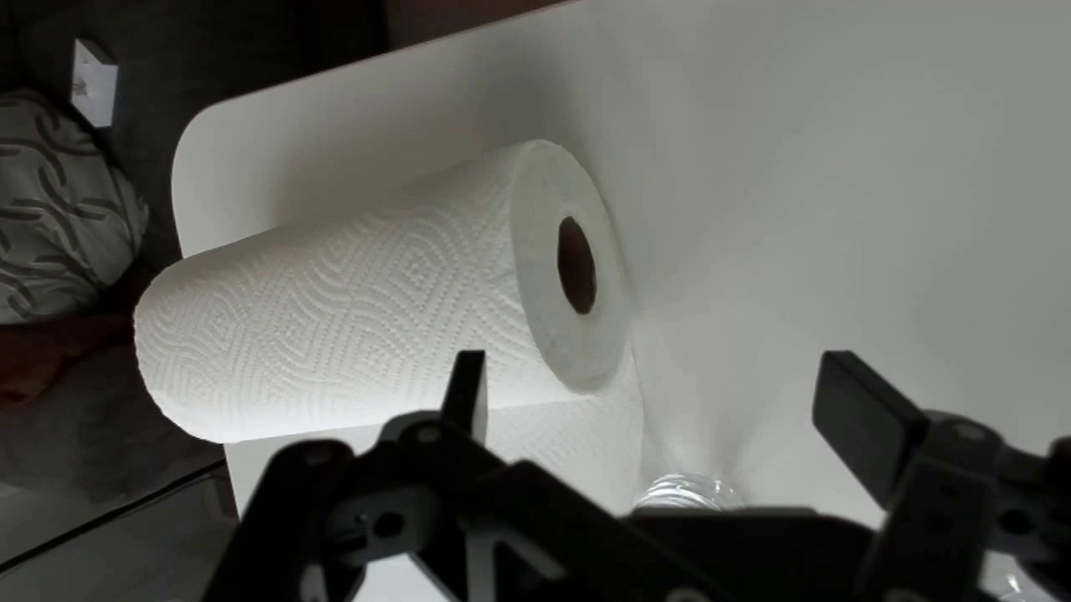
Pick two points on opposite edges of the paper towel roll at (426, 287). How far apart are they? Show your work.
True span ≈ 29.7 cm
Edge pixels: (135, 313), (620, 270)
Apparent span = √((620 - 135)² + (313 - 270)²) = 487 px
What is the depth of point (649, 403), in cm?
35.6
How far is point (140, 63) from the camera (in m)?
1.058
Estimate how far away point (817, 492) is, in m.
0.323
